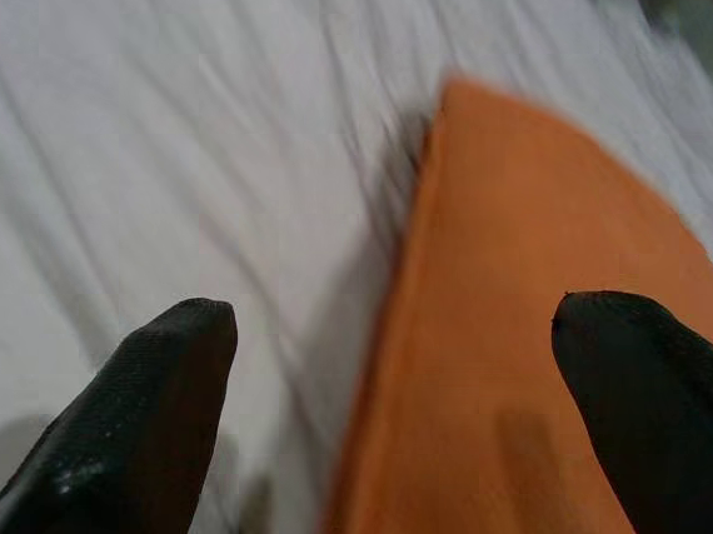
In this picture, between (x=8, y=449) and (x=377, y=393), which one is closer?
(x=8, y=449)

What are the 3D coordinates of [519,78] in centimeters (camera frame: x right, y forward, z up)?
(12.8, 39.5, 14.9)

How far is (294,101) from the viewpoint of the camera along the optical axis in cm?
24.4

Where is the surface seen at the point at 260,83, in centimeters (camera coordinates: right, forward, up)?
(-4.5, 23.7, 8.6)

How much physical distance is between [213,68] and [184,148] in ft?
0.161

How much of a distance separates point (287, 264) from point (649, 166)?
40.8 centimetres

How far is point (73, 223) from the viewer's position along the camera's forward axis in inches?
6.43

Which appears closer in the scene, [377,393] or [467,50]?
[377,393]

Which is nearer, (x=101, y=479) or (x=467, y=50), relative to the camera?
(x=101, y=479)

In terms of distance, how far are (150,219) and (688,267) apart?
0.297 meters

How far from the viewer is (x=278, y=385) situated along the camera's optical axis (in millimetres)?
178

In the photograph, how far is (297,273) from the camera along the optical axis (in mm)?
202

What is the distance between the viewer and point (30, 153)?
0.165 meters

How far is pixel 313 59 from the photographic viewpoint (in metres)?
0.264

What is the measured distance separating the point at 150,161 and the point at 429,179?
12.3 cm

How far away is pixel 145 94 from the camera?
0.653 feet

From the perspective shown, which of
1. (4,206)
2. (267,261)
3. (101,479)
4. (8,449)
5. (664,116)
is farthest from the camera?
(664,116)

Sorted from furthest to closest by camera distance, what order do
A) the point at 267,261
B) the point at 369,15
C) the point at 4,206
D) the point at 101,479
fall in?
the point at 369,15 > the point at 267,261 > the point at 4,206 > the point at 101,479

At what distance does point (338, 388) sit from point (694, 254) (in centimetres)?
26.2

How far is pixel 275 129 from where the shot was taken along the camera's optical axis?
0.230m

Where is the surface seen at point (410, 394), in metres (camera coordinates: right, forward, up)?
(0.018, 0.166, -0.042)

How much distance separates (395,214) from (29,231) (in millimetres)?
152

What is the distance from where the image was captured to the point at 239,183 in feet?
0.676
